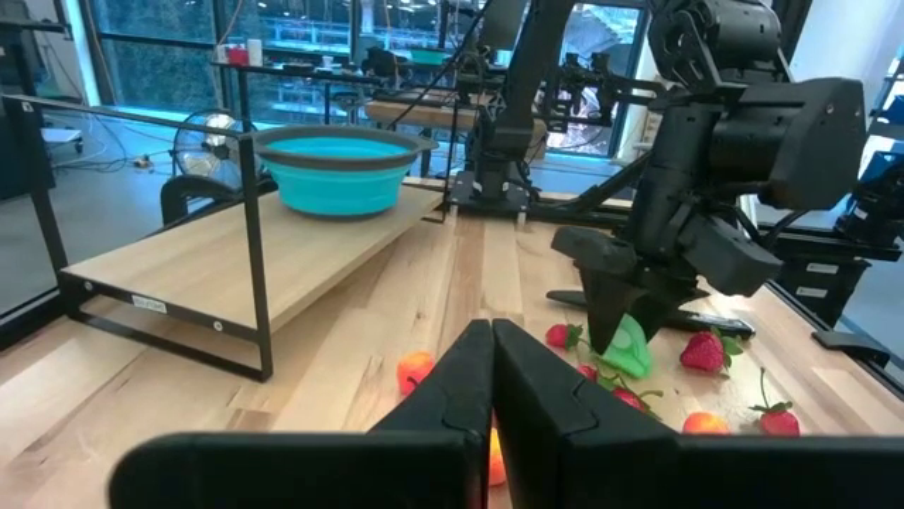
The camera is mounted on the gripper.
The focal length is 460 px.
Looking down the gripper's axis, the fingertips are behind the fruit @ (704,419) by 15.9 centimetres.
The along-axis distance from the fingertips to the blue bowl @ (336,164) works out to 38.5 centimetres.
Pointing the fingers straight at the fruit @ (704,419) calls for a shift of 15.9 centimetres right and 15.3 centimetres down.
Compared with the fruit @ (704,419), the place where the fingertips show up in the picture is higher.
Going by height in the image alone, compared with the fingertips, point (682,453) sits lower.
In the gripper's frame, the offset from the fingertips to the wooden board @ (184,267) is 25.1 centimetres left, 8.9 centimetres down and 28.0 centimetres forward.
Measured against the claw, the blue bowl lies left.
